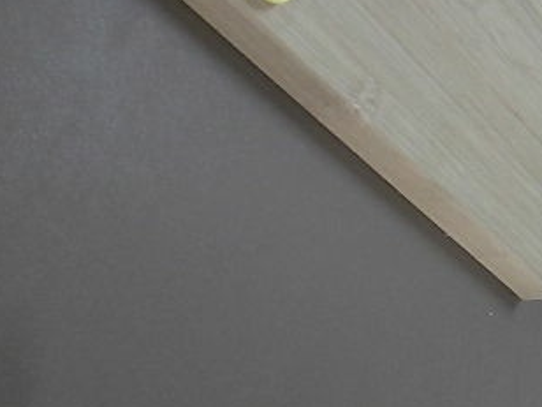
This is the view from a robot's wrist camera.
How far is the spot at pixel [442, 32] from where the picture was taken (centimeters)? 34.2 centimeters
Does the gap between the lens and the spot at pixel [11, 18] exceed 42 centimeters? no
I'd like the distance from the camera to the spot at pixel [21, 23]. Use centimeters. 22.6 centimeters
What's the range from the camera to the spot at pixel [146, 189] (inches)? 9.8 inches
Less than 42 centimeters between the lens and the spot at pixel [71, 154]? yes
